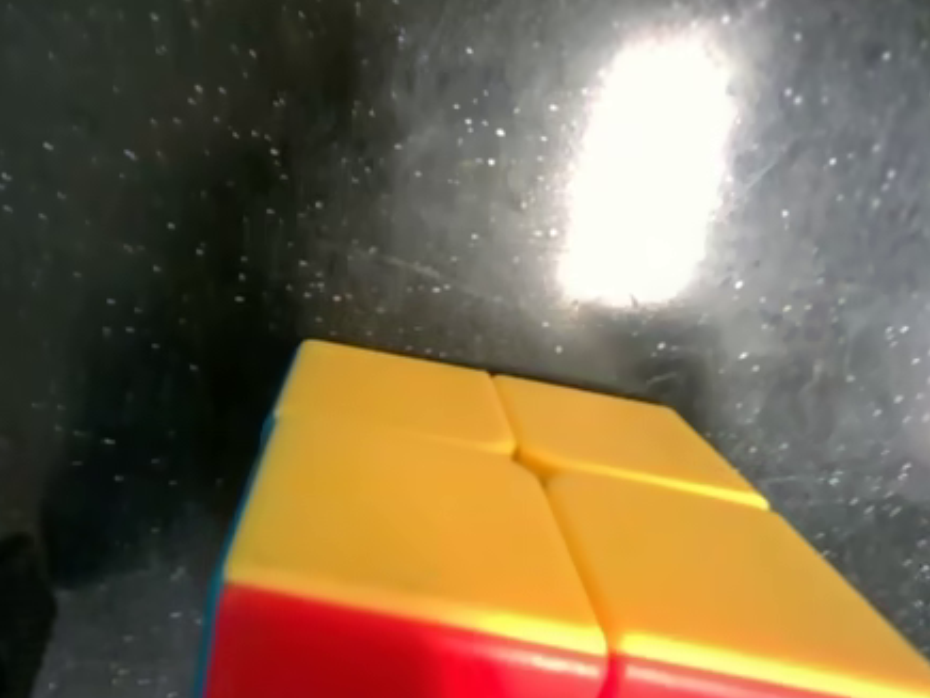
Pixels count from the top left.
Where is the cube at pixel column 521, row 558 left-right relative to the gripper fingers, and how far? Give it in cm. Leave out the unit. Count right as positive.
1.2
